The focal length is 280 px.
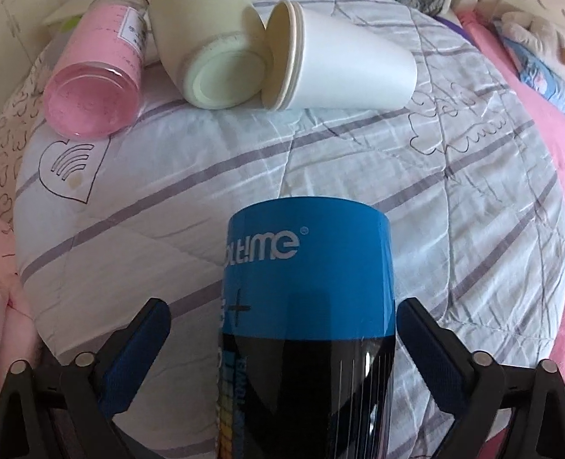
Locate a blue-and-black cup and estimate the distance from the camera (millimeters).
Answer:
(308, 330), 70 millimeters

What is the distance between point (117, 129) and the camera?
15.3 centimetres

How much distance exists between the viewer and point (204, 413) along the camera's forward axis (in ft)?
0.350

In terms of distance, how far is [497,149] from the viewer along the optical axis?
0.186 metres

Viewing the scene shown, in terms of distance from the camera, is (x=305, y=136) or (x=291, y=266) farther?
(x=305, y=136)

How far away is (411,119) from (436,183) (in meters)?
0.058

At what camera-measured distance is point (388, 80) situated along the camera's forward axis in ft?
0.478

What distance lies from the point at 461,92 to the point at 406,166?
14.7cm

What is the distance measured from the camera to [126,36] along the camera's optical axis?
12.4 centimetres

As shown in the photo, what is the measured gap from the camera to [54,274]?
0.119 metres

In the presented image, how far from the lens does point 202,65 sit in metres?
0.126

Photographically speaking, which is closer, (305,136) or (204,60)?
(204,60)

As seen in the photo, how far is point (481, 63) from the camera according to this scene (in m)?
0.248

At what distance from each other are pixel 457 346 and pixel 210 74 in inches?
6.75

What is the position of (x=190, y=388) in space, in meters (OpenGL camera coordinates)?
(-0.043, -0.076, -0.110)

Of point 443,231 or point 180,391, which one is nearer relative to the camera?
point 180,391

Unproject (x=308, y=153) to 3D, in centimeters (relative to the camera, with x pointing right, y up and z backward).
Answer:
(1.6, 4.6, -16.2)

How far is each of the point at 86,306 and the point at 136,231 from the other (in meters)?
0.051
